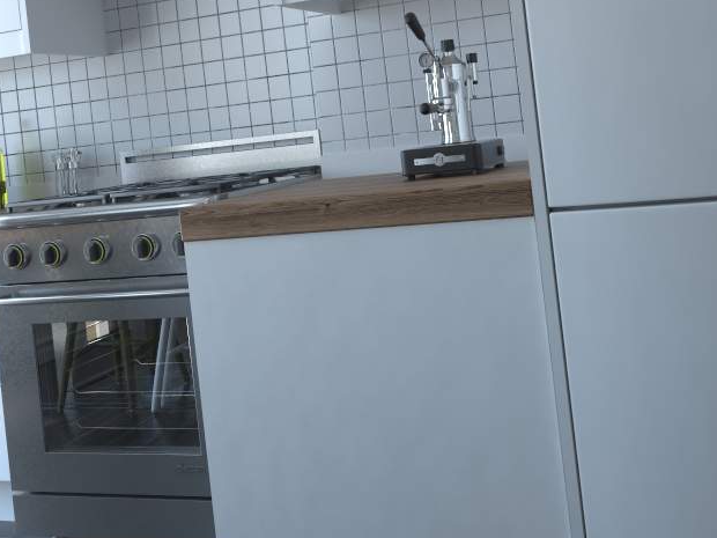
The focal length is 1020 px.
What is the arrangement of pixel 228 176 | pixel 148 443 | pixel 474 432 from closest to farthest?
1. pixel 474 432
2. pixel 148 443
3. pixel 228 176

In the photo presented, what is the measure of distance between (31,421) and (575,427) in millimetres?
1443

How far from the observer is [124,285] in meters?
2.54

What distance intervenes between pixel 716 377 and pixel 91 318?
1496mm

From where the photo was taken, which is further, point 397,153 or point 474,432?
point 397,153

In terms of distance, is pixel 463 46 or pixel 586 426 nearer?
pixel 586 426

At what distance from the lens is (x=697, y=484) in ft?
6.27

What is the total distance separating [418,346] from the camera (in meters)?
2.09

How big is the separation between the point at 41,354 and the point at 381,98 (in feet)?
3.64

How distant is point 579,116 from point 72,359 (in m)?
1.46

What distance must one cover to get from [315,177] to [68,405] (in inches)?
35.4

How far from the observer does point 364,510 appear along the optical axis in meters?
2.20

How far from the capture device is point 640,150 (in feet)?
6.04

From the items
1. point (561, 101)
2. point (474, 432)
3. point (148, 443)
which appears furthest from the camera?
point (148, 443)

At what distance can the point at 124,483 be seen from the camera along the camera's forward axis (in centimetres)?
263

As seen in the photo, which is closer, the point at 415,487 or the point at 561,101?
the point at 561,101

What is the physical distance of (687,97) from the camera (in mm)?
1792

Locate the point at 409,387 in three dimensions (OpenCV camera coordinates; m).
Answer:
(0.10, 0.23, 2.11)

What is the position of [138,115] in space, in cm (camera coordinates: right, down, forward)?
(-70, -49, 321)

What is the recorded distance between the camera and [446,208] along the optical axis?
2016 millimetres

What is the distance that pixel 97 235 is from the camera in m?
2.55

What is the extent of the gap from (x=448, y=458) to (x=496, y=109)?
972mm

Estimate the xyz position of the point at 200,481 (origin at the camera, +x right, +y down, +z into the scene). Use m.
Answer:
(-0.38, 0.50, 2.55)
